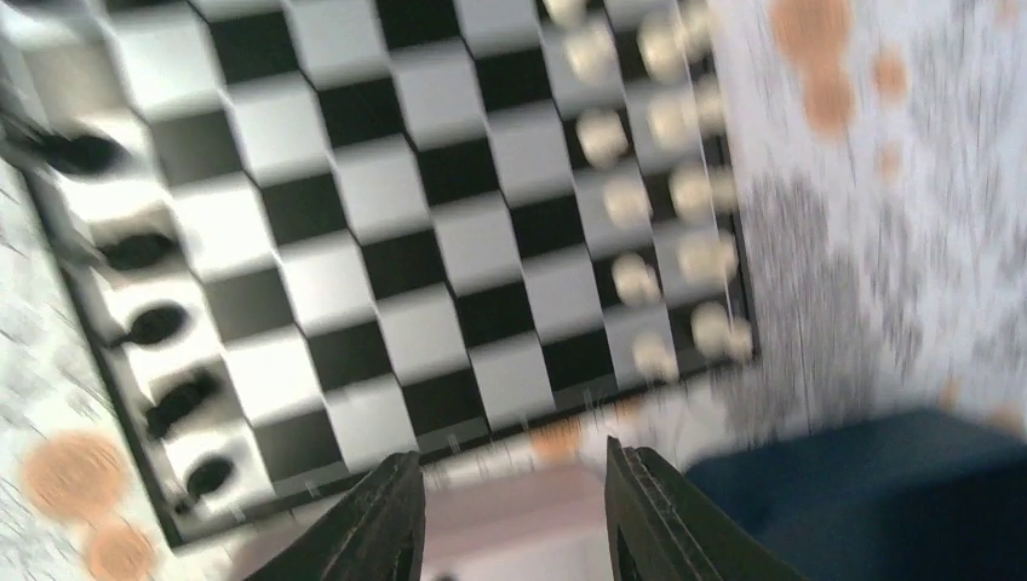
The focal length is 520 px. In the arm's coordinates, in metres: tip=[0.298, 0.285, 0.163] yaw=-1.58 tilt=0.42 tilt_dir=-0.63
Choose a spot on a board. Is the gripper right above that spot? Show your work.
Board: at (425, 172)
Going straight down, the gripper lands at: (452, 342)
Gap right in the image ≈ -0.010 m
Gap up in the image ≈ 0.073 m
Image right, in the arm's axes = (cos(yaw), sin(yaw)) = (cos(-1.58), sin(-1.58)) = (-0.009, -1.000)
Image up, in the arm's axes = (-sin(yaw), cos(yaw)) = (1.000, -0.009)
Move = gap right × image right + gap up × image up = -0.010 × (-0.009, -1.000) + 0.073 × (1.000, -0.009) = (0.073, 0.009) m
New position = tip + move = (0.298, 0.285) + (0.073, 0.009) = (0.371, 0.294) m
Distance to move = √(0.073² + 0.009²) = 0.074 m
Lined up (within 0.02 m)? 0.074 ≥ 0.02, so no
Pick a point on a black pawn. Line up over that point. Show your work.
Black pawn: at (187, 396)
Going straight down, the gripper lands at: (452, 342)
Gap right in the image ≈ -0.106 m
Gap up in the image ≈ -0.015 m
Image right, in the arm's axes = (cos(yaw), sin(yaw)) = (cos(-1.58), sin(-1.58)) = (-0.009, -1.000)
Image up, in the arm's axes = (-sin(yaw), cos(yaw)) = (1.000, -0.009)
Move = gap right × image right + gap up × image up = -0.106 × (-0.009, -1.000) + (-0.015) × (1.000, -0.009) = (-0.014, 0.106) m
New position = tip + move = (0.298, 0.285) + (-0.014, 0.106) = (0.284, 0.391) m
Distance to move = √((-0.014)² + 0.106²) = 0.107 m
Lined up before the move (within 0.02 m)? 0.107 ≥ 0.02, so no
